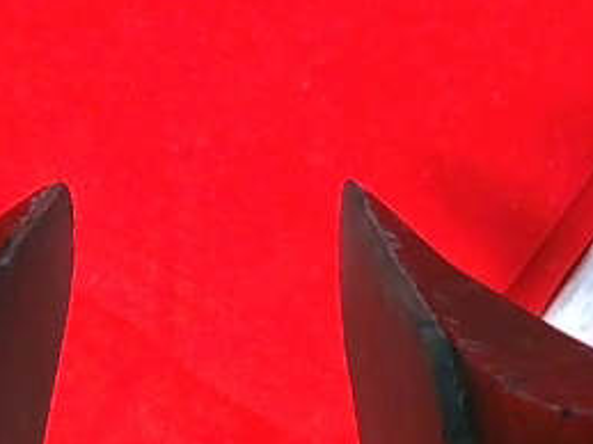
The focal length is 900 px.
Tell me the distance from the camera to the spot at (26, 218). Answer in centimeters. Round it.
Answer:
13 centimetres
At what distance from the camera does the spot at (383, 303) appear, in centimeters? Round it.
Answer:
11 centimetres
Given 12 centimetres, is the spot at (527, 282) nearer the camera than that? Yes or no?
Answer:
No
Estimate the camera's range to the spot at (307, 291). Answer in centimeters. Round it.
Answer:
25 centimetres
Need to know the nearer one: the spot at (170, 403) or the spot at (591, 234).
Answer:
The spot at (591, 234)
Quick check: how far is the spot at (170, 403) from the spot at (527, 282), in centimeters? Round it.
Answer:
11 centimetres
